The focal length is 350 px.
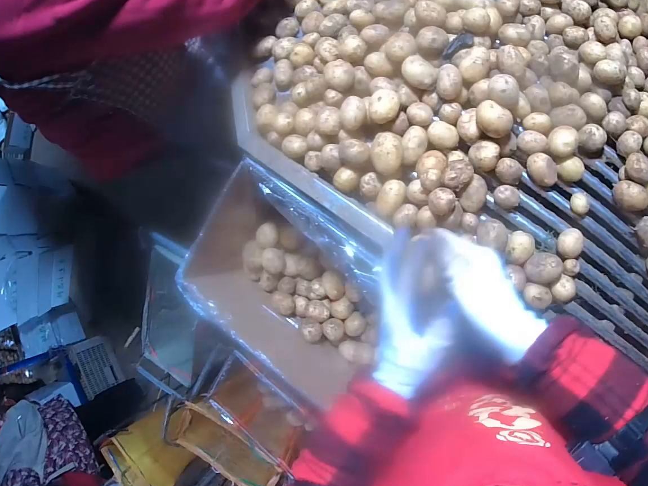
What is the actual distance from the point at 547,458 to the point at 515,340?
0.119 metres

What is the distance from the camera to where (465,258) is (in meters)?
0.312

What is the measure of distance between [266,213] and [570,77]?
24.74 inches

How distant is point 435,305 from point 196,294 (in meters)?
0.439

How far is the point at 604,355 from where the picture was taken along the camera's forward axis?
22.7cm

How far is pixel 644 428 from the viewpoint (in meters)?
0.187

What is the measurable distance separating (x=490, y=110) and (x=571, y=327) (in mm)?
288

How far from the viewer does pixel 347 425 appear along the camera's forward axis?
333 millimetres

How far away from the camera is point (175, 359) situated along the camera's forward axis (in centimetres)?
85.2

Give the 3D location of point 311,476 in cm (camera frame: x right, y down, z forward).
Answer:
(-3.3, 25.8, 33.1)

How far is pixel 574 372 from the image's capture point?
0.231 m

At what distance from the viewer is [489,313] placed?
282 millimetres

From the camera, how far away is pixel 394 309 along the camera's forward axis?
34.0 cm

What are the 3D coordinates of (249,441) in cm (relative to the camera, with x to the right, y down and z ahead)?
(-20.5, 44.2, 70.1)

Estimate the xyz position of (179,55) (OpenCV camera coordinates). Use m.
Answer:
(-0.300, -0.345, 0.551)

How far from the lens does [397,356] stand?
338 millimetres

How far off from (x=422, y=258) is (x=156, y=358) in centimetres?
77.3
